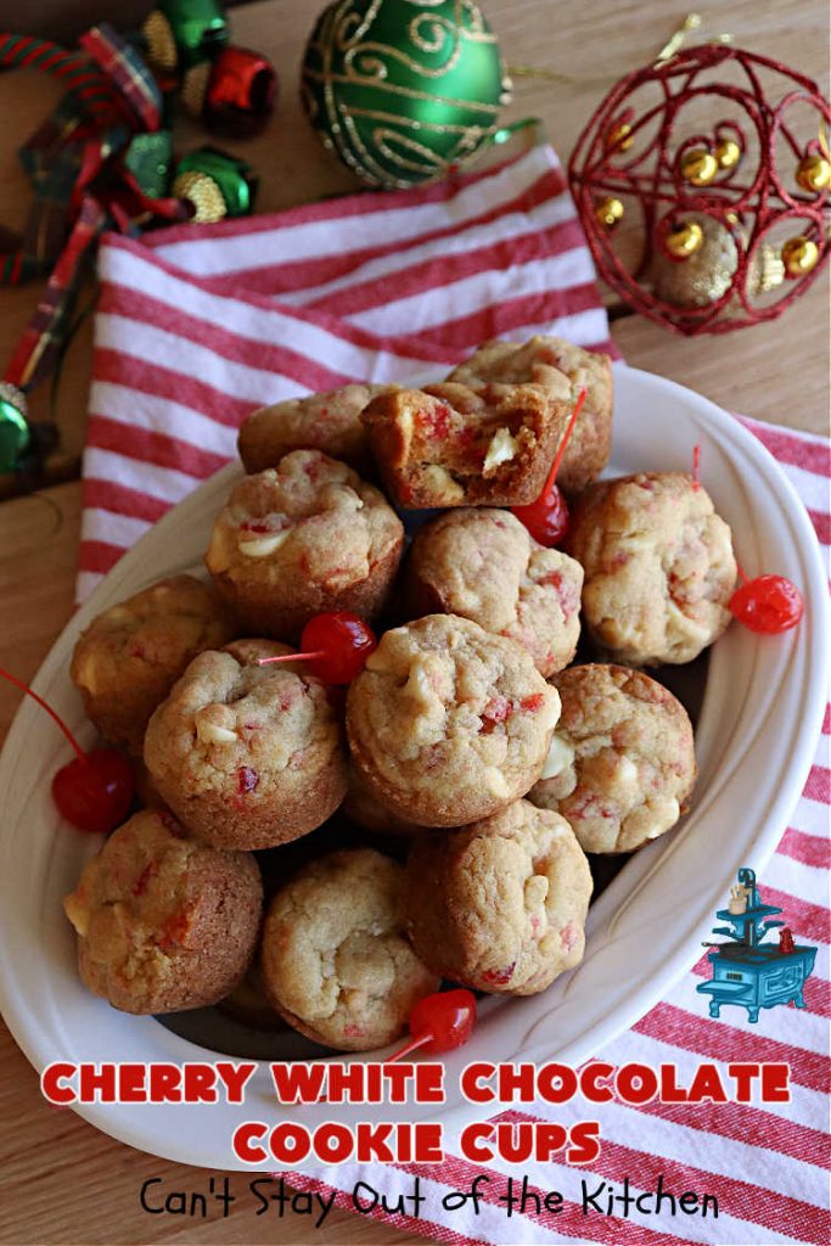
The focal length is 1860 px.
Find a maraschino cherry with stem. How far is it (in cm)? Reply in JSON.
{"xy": [761, 591], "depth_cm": 44.1}
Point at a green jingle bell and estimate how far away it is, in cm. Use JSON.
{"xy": [214, 185], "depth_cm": 53.0}
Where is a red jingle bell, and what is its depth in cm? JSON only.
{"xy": [231, 93], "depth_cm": 53.2}
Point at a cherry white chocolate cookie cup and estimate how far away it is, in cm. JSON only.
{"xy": [449, 722], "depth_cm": 39.7}
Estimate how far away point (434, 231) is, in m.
0.542
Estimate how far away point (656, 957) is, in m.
0.417
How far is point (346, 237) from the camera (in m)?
0.539
